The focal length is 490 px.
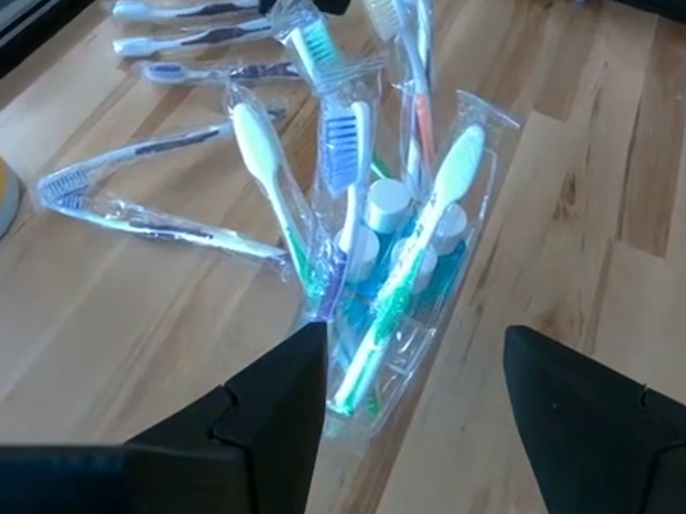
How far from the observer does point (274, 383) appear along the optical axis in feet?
0.246

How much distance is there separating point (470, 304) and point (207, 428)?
28.7 cm

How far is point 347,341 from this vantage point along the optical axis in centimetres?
25.0

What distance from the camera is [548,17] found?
0.489m

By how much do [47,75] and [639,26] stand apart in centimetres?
55.8

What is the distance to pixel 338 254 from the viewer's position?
211 mm

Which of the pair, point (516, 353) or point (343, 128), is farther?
point (343, 128)

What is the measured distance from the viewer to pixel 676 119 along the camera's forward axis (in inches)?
16.71

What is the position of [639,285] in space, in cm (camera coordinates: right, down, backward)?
(21.3, 2.0, -34.0)

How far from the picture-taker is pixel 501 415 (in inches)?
11.53

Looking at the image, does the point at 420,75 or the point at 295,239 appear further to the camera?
the point at 420,75

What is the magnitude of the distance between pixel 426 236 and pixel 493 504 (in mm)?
160

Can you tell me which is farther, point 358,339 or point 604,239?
point 604,239

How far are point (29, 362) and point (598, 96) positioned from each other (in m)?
0.487

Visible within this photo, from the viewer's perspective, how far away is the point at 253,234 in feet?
1.153

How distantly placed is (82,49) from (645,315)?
0.499 m

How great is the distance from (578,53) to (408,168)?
31.2 cm

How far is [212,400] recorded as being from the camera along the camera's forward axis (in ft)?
0.231

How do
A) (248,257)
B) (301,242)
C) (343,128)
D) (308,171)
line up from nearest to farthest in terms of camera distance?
1. (343,128)
2. (301,242)
3. (248,257)
4. (308,171)

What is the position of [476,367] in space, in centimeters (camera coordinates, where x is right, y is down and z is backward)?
(8.6, 7.0, -30.8)

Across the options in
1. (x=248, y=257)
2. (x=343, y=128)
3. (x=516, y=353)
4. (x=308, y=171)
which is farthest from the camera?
(x=308, y=171)

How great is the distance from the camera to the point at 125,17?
459 millimetres

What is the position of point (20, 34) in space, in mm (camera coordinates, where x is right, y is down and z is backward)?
(-267, -185, -423)
